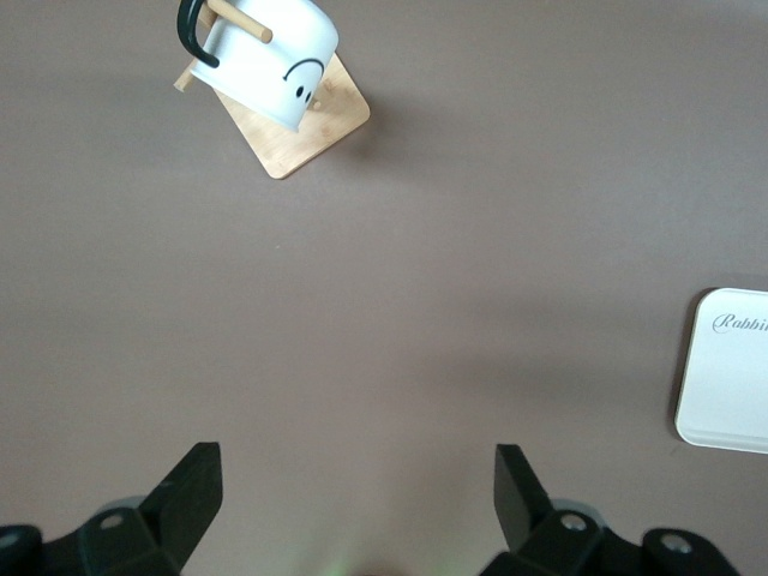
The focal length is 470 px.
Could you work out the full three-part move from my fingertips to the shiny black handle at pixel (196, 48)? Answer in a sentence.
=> The arm brings its fingertips to the shiny black handle at pixel (196, 48) by translating the gripper 4.5 inches to the left, 8.2 inches up and 6.2 inches forward.
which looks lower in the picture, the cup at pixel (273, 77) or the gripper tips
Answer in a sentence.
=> The gripper tips are lower in the picture.
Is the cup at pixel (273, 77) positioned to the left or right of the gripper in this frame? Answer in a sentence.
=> In the photo, the cup at pixel (273, 77) is found to the left of the gripper.
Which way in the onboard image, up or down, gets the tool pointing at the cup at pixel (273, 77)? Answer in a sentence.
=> For pointing at the cup at pixel (273, 77), the required shift in the wrist image is up.
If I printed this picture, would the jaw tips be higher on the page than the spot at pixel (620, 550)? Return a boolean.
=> True.
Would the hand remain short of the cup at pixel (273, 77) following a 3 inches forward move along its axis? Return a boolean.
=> true
